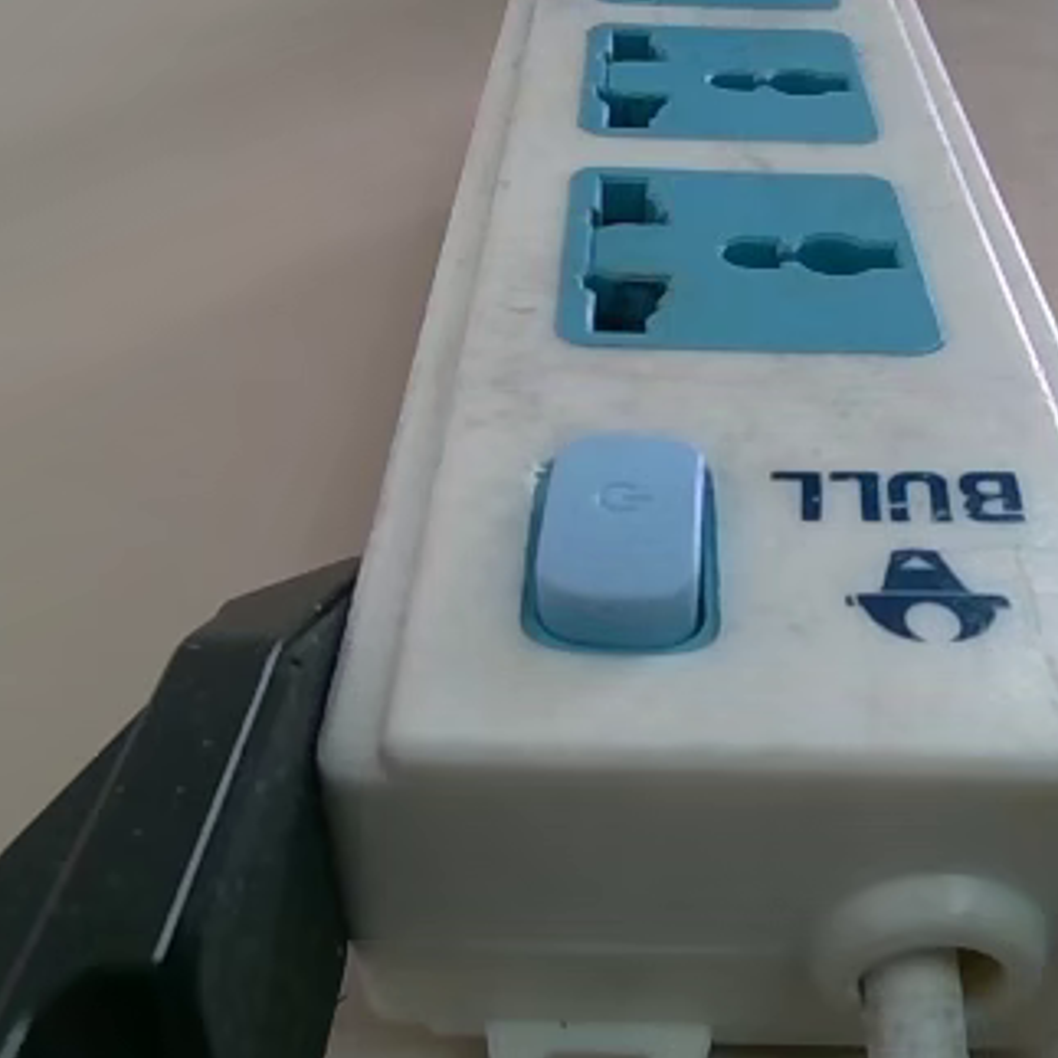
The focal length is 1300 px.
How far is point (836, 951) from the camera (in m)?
0.083
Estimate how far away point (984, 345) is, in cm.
10.9
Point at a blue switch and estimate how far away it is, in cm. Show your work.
Position in the image: (627, 496)
Edges: (537, 535), (706, 550)
Apparent size = √((706 - 537)² + (550 - 535)²) = 170 px
Physical size ≈ 1.1 cm
Distance = focal length · physical size / apparent size = 1300 · 1.1 / 170 = 8.4 cm
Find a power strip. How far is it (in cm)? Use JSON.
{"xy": [771, 673], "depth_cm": 7.9}
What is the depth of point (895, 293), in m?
0.115
